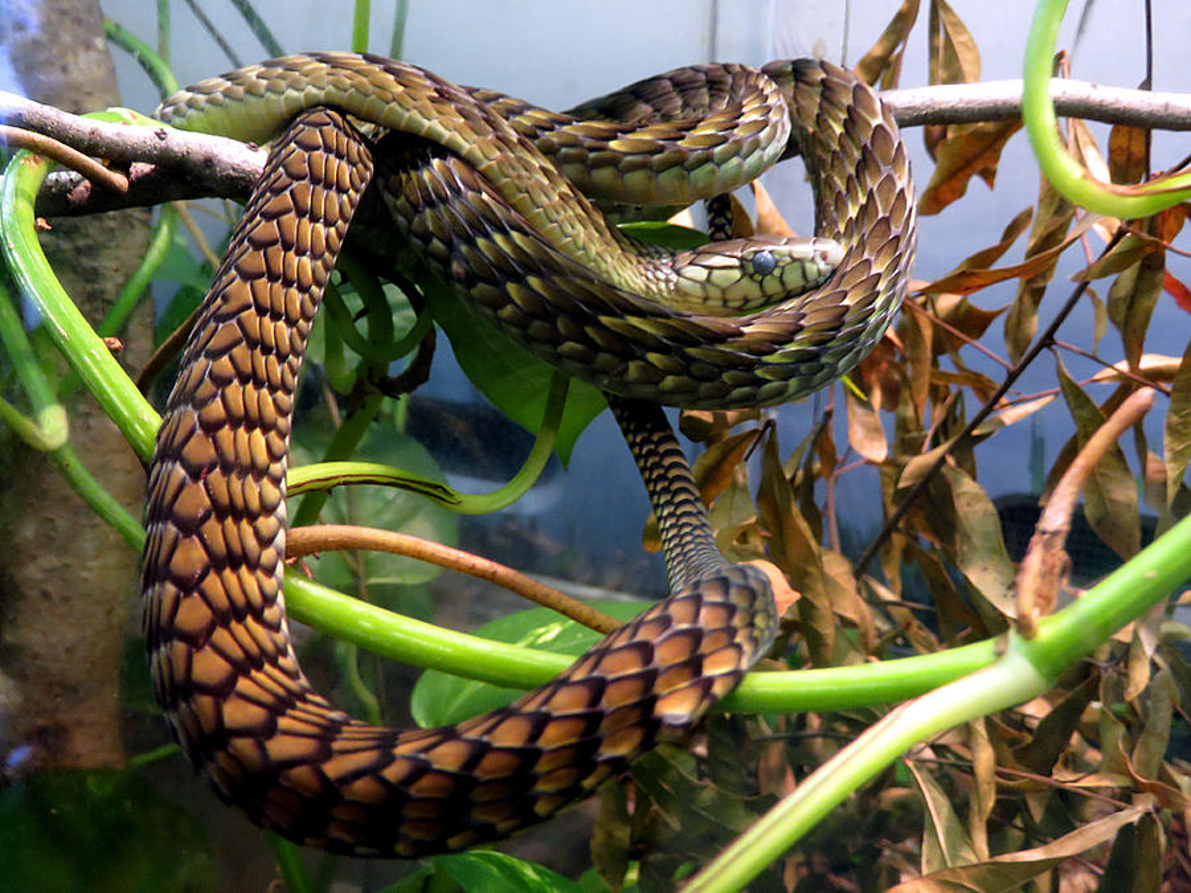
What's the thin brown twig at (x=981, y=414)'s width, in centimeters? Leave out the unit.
0.3
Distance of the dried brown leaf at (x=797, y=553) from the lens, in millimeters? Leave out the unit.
314
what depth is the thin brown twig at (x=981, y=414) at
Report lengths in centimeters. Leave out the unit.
32.6
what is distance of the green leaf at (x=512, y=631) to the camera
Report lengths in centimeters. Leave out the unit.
31.3
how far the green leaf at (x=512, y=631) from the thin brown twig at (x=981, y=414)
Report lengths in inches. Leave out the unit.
6.8
